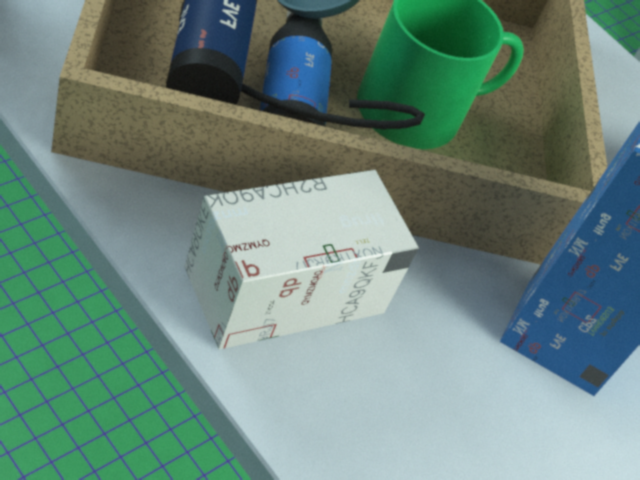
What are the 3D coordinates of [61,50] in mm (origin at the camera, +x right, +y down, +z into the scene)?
(-201, -147, 854)

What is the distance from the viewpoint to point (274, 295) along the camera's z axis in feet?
2.27

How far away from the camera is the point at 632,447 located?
0.76 m

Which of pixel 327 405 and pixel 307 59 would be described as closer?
pixel 327 405

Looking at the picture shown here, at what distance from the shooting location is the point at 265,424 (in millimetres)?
695

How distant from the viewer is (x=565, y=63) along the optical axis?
36.28 inches

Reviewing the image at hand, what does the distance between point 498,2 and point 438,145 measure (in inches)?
7.77

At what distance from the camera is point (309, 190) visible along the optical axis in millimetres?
724

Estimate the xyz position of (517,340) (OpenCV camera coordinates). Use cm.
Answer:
(14.0, 7.1, 77.7)

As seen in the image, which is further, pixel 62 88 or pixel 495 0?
pixel 495 0

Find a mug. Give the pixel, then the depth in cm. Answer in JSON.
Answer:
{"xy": [433, 71], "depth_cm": 82.2}

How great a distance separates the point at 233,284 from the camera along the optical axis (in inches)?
26.66

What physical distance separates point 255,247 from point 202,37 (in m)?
0.18

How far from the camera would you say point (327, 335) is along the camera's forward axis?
2.464ft

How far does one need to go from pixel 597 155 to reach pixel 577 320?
0.496ft

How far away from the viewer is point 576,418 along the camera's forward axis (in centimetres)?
76.3

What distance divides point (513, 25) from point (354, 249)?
0.41 m

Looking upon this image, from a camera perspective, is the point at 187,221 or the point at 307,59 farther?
the point at 307,59
